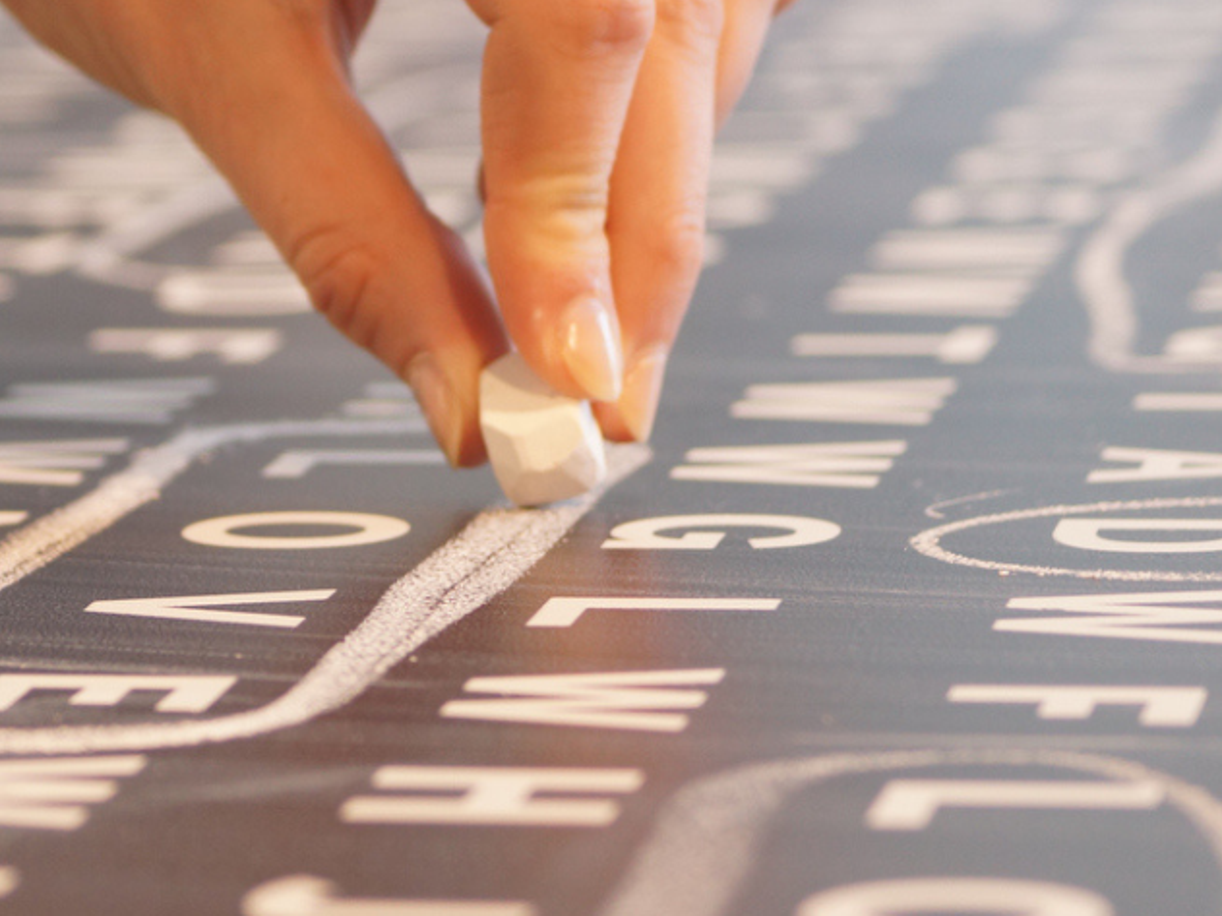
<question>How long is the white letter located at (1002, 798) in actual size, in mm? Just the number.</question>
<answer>25</answer>
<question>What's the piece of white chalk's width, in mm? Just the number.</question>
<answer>12</answer>
